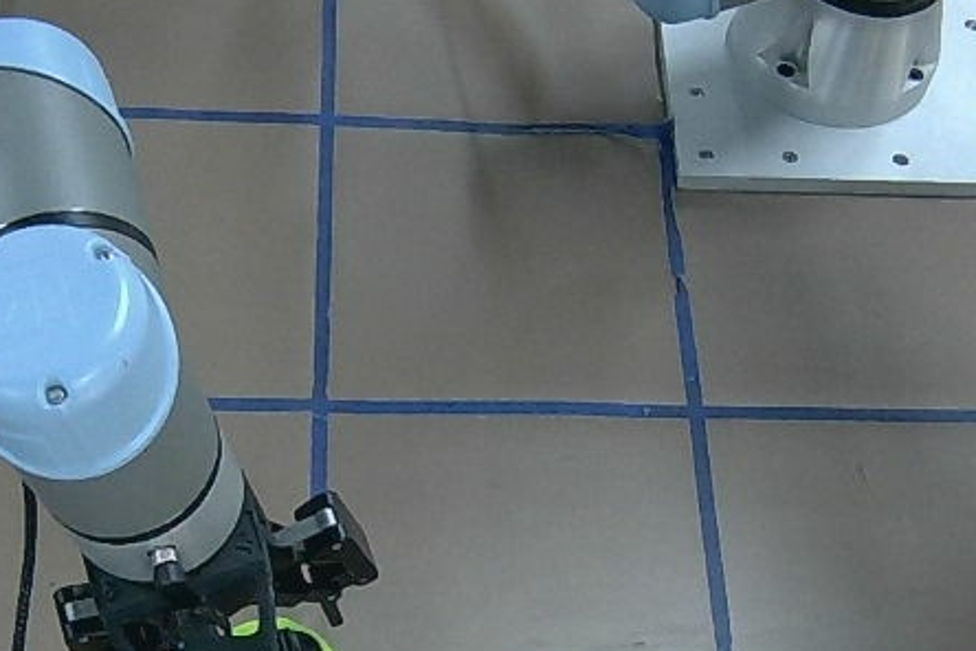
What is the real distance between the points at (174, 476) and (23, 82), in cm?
15.9
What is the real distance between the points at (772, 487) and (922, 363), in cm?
14.8
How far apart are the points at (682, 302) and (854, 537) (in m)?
0.201
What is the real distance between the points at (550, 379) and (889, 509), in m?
0.228
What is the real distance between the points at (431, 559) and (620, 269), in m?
0.263
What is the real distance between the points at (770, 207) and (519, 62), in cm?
21.4
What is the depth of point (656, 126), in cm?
109.3
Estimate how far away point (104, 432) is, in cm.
52.1
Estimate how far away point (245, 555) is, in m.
0.639
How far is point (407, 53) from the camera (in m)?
1.137
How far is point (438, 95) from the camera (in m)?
1.106
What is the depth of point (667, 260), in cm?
104.3
